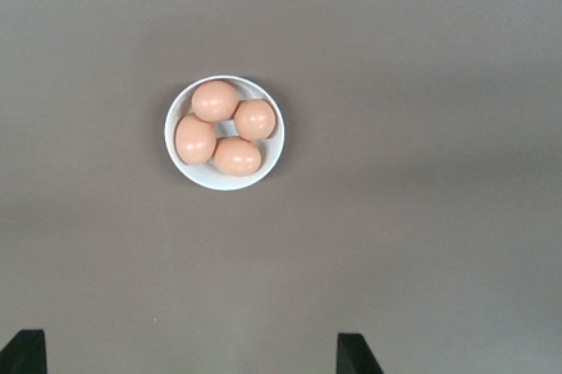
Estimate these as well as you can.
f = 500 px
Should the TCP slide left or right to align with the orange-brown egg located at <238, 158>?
Right.
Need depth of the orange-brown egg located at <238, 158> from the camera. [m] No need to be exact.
0.50m.
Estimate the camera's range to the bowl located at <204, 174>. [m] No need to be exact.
0.52m.
